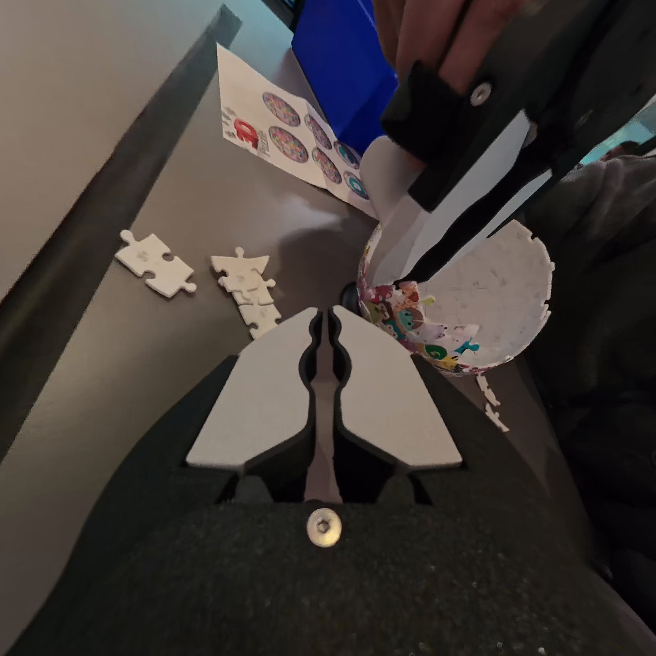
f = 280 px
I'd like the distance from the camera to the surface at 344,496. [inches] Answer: 6.3
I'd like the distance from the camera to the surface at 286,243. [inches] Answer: 8.8
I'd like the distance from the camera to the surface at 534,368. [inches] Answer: 18.9
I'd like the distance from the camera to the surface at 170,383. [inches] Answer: 5.1
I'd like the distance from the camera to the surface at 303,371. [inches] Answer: 3.5
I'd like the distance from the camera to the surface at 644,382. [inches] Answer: 13.4
